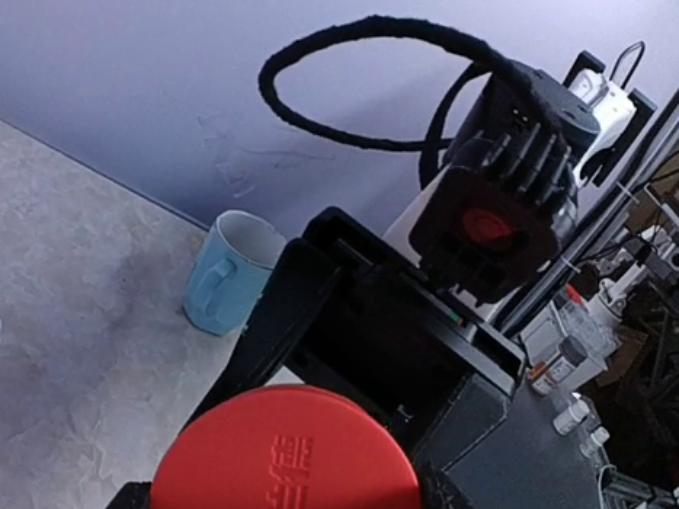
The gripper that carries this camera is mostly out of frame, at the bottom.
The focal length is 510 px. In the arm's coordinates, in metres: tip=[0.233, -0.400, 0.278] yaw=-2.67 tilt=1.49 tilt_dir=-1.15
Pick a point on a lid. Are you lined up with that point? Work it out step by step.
Lid: at (285, 493)
Spot straight below the gripper: (282, 502)
Gap right in the image ≈ -0.009 m
Gap up in the image ≈ -0.009 m
Image right, in the arm's axes = (cos(yaw), sin(yaw)) = (cos(-2.67), sin(-2.67)) = (-0.891, -0.454)
Image up, in the arm's axes = (-sin(yaw), cos(yaw)) = (0.454, -0.891)
Move = gap right * image right + gap up * image up = -0.009 * (-0.891, -0.454) + (-0.009) * (0.454, -0.891) = (0.004, 0.012) m
New position = tip + move = (0.233, -0.400) + (0.004, 0.012) = (0.237, -0.388) m
Length of the move = sqrt(0.004^2 + 0.012^2) = 0.013 m
Lined up (within 0.02 m)? 0.013 < 0.02, so yes
